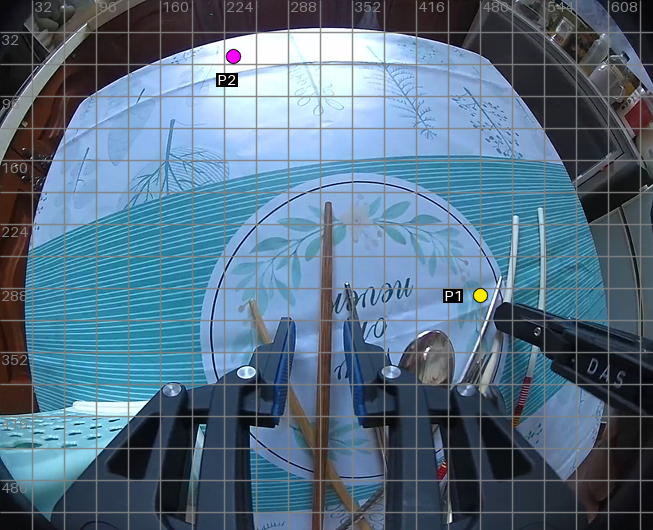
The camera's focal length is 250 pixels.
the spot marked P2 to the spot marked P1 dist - 38.4cm
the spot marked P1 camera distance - 16.6cm
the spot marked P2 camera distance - 23.2cm
